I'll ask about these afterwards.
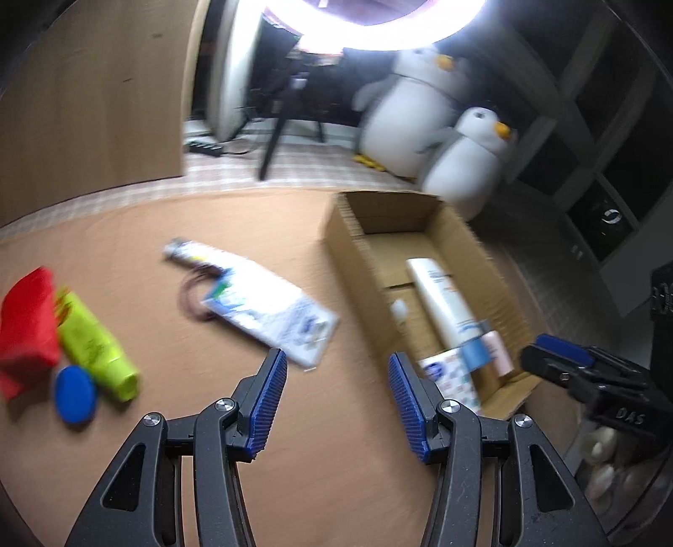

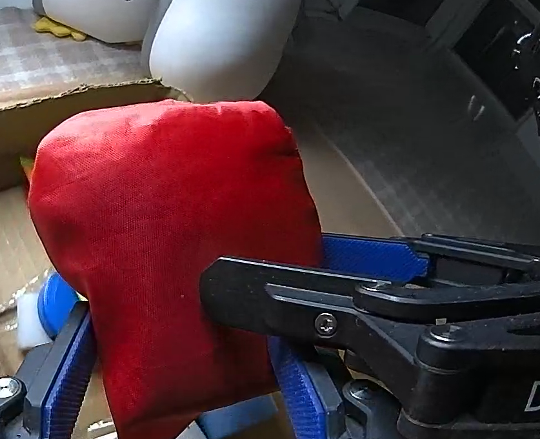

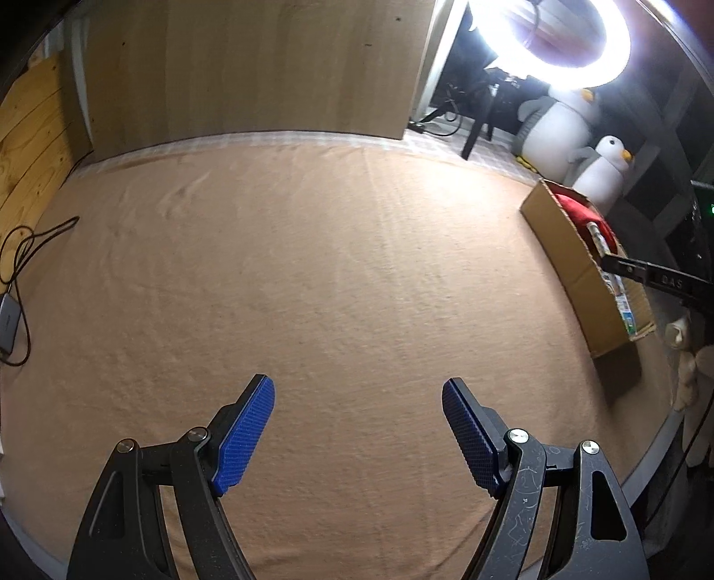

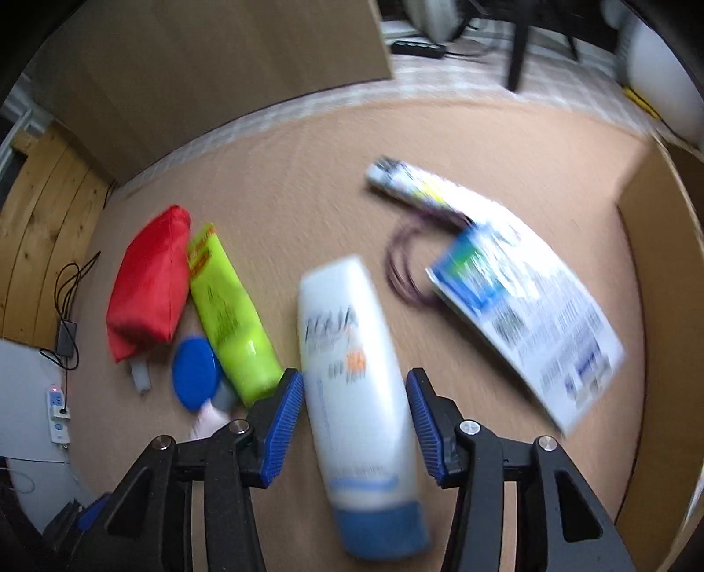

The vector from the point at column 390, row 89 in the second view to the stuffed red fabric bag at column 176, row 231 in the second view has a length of 64.1 centimeters.
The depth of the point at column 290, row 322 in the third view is 20.2 centimeters.
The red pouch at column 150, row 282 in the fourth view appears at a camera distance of 14.4 centimeters.
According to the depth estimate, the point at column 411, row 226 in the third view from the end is 42.6 centimeters from the camera.
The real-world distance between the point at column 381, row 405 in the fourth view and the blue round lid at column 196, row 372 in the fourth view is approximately 12.3 centimeters.
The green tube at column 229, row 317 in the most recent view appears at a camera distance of 14.6 centimeters.
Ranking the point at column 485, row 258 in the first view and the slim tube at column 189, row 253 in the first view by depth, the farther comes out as the point at column 485, row 258 in the first view.
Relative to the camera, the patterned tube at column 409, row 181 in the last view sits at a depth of 14.3 centimeters.
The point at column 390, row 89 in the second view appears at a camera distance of 64.9 centimeters.
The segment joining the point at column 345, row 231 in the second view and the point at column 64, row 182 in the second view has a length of 29.3 centimeters.
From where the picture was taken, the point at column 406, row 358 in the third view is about 20.4 centimeters away.
